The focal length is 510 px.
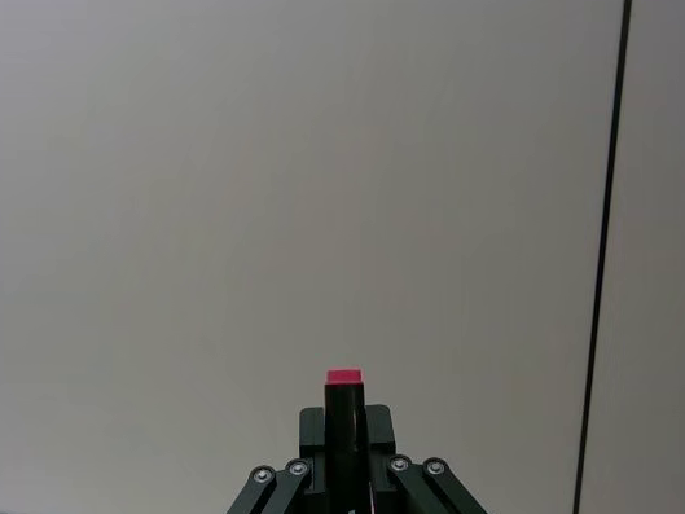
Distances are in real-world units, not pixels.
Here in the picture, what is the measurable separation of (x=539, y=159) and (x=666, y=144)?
0.064 m

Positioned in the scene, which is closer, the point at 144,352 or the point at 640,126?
the point at 640,126

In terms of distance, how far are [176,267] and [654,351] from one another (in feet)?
1.027

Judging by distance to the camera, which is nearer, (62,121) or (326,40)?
(326,40)

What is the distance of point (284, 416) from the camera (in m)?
0.377

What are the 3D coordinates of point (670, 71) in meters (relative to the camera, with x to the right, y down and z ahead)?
(0.167, -0.094, 0.263)

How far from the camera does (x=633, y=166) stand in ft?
0.918

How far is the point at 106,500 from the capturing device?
44.4 cm

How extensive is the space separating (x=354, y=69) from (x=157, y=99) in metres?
0.127

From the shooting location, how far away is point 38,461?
44.7 centimetres

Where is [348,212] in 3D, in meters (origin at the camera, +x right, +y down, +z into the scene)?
(0.004, -0.027, 0.320)

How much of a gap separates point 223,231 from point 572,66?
0.750ft

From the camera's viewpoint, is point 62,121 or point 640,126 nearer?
point 640,126

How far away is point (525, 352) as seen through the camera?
1.063 feet

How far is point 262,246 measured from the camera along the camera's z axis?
339 mm

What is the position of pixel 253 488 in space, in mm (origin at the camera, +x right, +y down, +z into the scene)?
(-23, 61, 131)

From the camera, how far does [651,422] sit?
0.321m

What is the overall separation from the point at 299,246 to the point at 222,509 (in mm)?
245

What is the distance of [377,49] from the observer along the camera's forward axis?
0.949ft

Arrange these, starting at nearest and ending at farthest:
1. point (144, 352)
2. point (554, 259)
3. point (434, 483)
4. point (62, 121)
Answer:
point (434, 483) < point (554, 259) < point (62, 121) < point (144, 352)

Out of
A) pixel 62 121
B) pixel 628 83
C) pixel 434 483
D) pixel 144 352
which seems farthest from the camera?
pixel 144 352

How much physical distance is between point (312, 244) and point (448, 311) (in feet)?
0.319

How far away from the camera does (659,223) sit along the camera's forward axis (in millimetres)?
285
